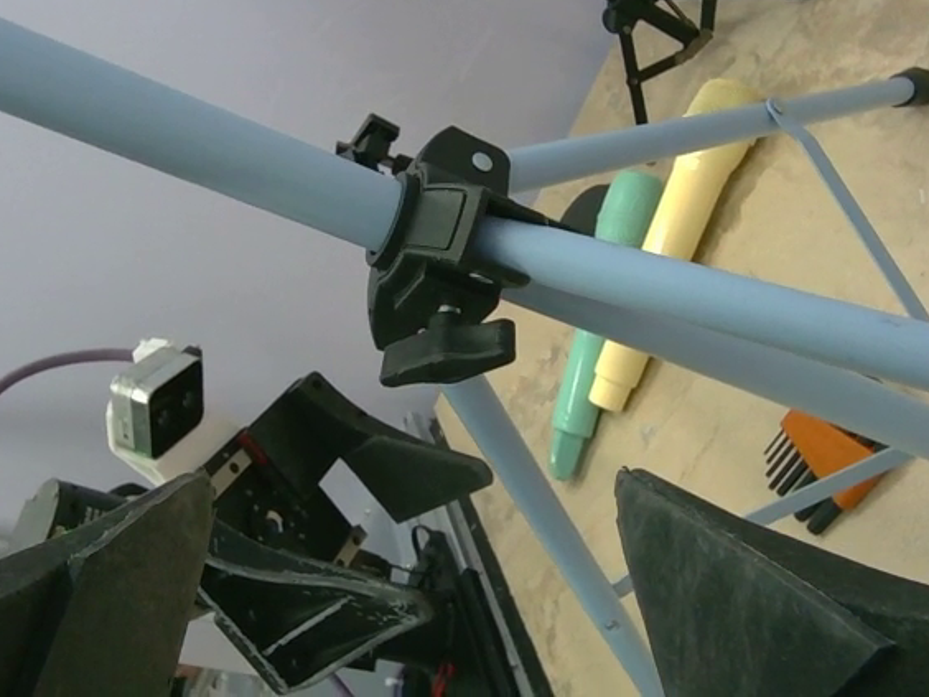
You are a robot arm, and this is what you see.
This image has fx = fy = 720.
Input: Give the distance from the end effector fingertips to the mint-green microphone.
1) 16.9in 2) 8.8in 3) 4.6in
Output: 1
